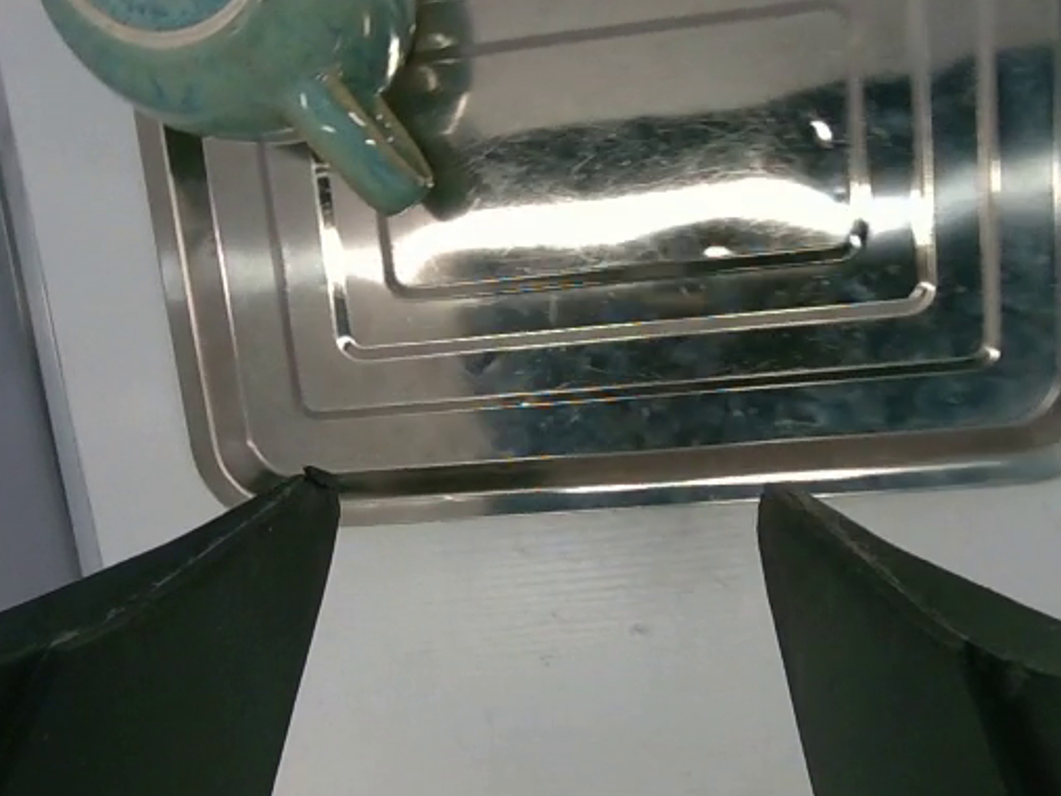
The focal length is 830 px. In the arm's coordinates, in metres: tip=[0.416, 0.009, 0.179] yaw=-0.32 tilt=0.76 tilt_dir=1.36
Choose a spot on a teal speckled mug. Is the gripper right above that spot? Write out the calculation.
Teal speckled mug: pixel (247, 15)
Spot straight below the gripper: (615, 393)
Offset right in the image ≈ -0.092 m
Offset up in the image ≈ 0.111 m
Image right, in the arm's axes = (cos(yaw), sin(yaw)) = (cos(-0.32), sin(-0.32)) = (0.949, -0.315)
Image up, in the arm's axes = (-sin(yaw), cos(yaw)) = (0.315, 0.949)
Move = offset right * image right + offset up * image up = -0.092 * (0.949, -0.315) + 0.111 * (0.315, 0.949) = (-0.052, 0.134) m
Target = tip + move = (0.416, 0.009) + (-0.052, 0.134) = (0.364, 0.143) m
Distance to move = sqrt((-0.052)^2 + 0.134^2) = 0.144 m
Lined up (within 0.02 m)? 0.144 >= 0.02, so no
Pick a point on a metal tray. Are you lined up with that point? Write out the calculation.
Metal tray: pixel (786, 157)
Spot straight below the gripper: (615, 393)
Offset right in the image ≈ 0.060 m
Offset up in the image ≈ 0.085 m
Image right, in the arm's axes = (cos(yaw), sin(yaw)) = (cos(-0.32), sin(-0.32)) = (0.949, -0.315)
Image up, in the arm's axes = (-sin(yaw), cos(yaw)) = (0.315, 0.949)
Move = offset right * image right + offset up * image up = 0.060 * (0.949, -0.315) + 0.085 * (0.315, 0.949) = (0.084, 0.062) m
Target = tip + move = (0.416, 0.009) + (0.084, 0.062) = (0.500, 0.071) m
Distance to move = sqrt(0.084^2 + 0.062^2) = 0.104 m
Lined up (within 0.02 m)? 0.104 >= 0.02, so no
